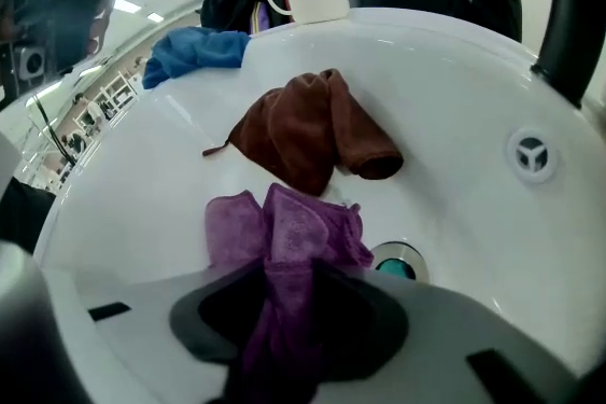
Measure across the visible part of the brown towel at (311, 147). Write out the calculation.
True size ≈ 10.9 cm
Edge pixels: (275, 176), (362, 108)
Size in pixels = √((362 - 275)² + (176 - 108)²) = 110 px
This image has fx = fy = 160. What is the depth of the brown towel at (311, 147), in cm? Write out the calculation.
Depth = focal length × true size / size in pixels = 160 × 10.9 / 110 = 15.9 cm
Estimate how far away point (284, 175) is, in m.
0.17
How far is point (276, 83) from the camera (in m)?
0.19
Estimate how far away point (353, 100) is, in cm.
14.2
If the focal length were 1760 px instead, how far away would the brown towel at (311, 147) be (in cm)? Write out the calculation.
Depth = focal length × true size / size in pixels = 1760 × 10.9 / 110 = 174.4 cm
